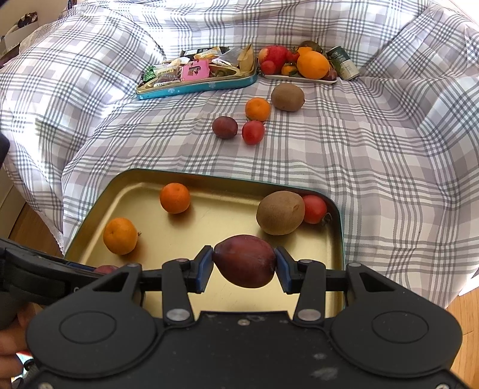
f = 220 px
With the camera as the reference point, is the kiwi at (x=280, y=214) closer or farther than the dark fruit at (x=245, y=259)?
farther
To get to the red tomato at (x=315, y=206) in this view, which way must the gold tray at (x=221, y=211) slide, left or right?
right
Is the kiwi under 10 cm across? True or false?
true
